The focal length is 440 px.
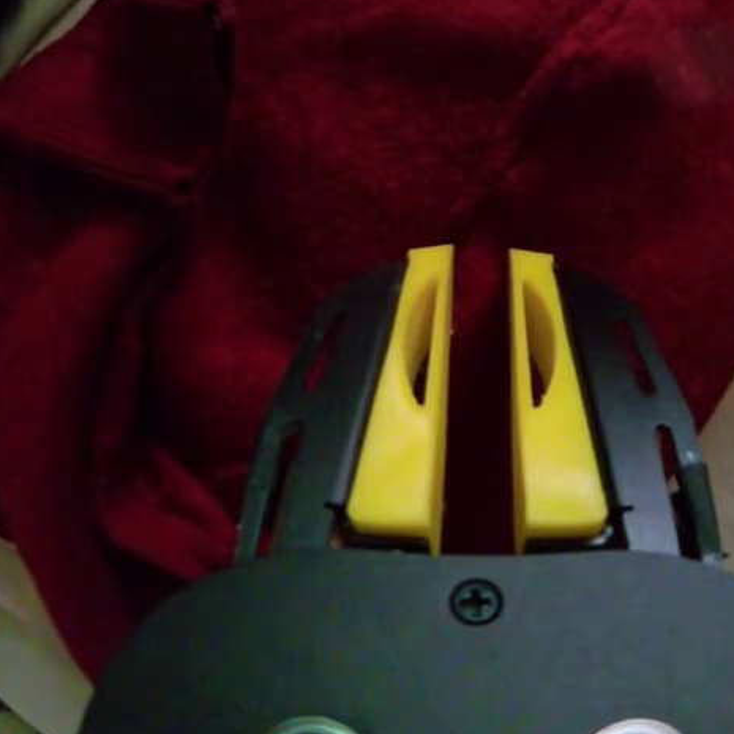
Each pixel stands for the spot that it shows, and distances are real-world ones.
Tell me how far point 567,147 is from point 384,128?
0.076m

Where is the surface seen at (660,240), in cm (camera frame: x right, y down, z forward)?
(11.7, -4.7, 14.6)

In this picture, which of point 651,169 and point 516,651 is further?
point 651,169

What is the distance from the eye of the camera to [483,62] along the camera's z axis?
0.490ft

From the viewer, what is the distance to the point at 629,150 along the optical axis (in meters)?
0.146

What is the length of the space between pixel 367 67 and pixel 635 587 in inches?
7.62

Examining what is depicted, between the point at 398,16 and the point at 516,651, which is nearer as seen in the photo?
the point at 516,651

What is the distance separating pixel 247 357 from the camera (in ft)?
0.583

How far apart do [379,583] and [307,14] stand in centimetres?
21.2

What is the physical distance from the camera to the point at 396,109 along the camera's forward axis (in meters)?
0.160

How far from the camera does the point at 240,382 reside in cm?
17.6

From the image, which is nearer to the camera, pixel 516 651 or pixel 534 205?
pixel 516 651

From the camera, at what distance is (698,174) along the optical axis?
0.461 ft

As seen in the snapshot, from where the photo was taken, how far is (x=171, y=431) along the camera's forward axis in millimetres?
183

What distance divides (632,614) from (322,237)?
6.15 inches

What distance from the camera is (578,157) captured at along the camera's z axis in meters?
0.150

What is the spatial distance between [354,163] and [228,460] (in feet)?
0.420

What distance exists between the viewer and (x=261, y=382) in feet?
0.580

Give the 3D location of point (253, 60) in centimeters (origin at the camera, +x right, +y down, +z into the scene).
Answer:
(-5.8, -12.9, 16.6)

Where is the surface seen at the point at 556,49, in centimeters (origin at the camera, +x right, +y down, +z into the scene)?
(7.5, -13.2, 14.1)

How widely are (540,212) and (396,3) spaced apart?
0.114m
